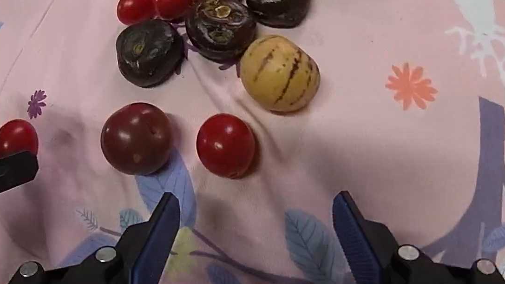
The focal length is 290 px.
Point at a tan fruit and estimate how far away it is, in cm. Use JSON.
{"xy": [280, 75], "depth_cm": 13.0}
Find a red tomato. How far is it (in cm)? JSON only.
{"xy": [226, 142], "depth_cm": 13.5}
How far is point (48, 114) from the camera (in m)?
0.187
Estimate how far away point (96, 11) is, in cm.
21.7
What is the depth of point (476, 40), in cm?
15.7
